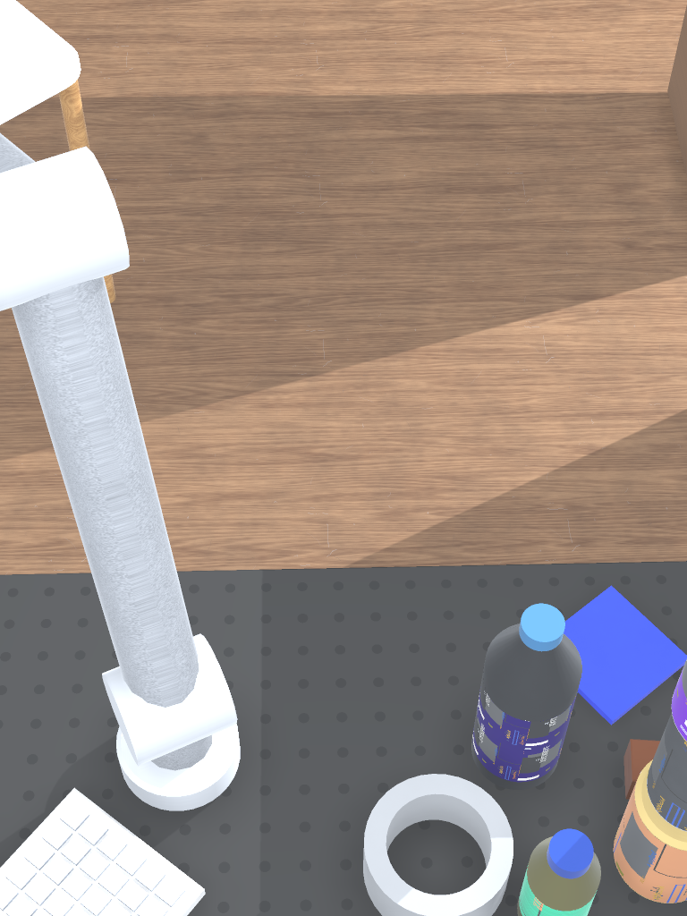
Please tell me the depth of the tile at pixel (620, 654) as seen from the camera. -> 124 cm
depth of the bottle at pixel (560, 877) -> 103 cm
For this image, determine the depth of the spot at (292, 269). -> 240 cm
What's the depth of the spot at (370, 831) in this frame? -> 111 cm
